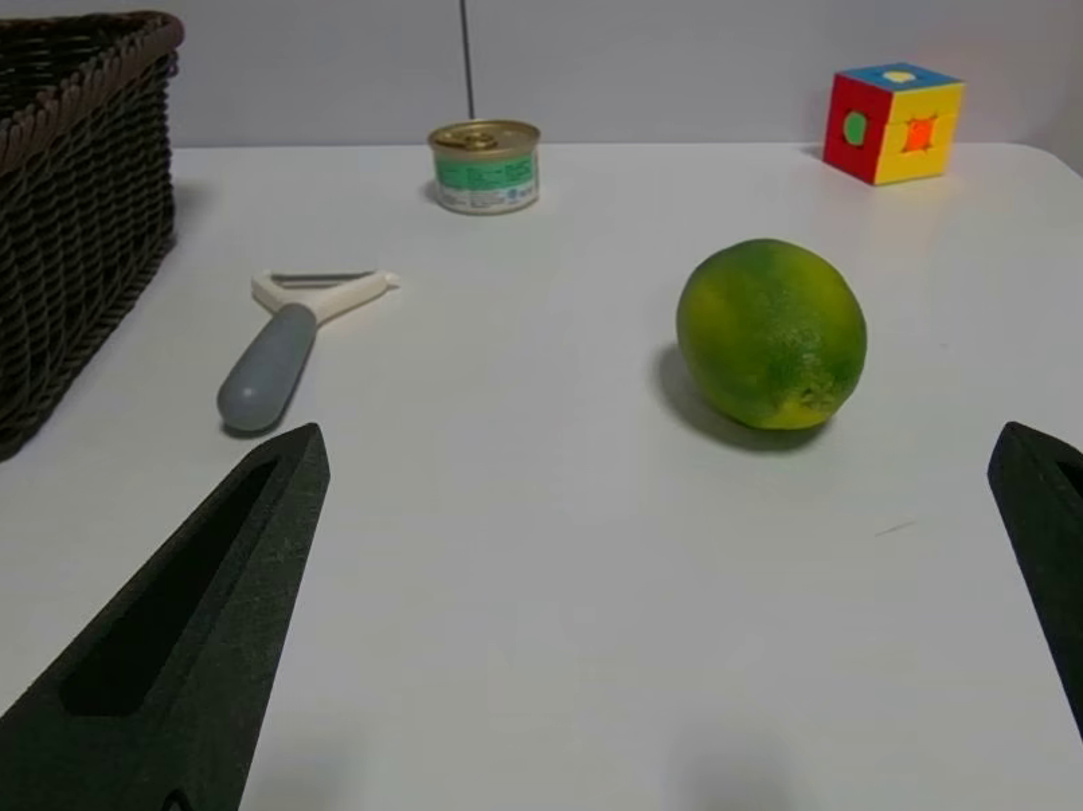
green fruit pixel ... (771, 335)
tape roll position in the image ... can't see any tape roll
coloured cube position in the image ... (892, 122)
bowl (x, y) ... bowl not found
